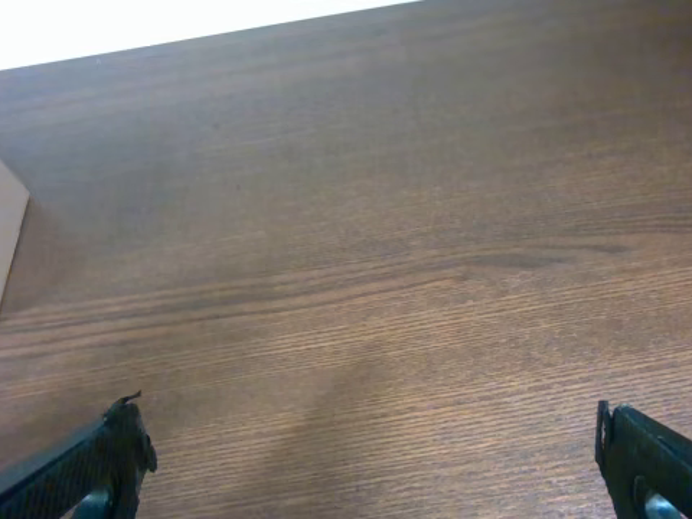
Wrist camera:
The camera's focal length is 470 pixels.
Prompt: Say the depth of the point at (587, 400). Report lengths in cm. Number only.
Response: 21.4

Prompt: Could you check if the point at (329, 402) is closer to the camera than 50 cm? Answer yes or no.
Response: Yes.

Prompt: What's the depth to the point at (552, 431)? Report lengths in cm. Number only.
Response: 20.7

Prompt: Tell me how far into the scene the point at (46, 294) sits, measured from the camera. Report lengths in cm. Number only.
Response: 31.0

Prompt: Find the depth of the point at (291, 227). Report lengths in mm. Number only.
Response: 320

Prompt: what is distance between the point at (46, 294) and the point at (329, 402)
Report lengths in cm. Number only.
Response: 20.4

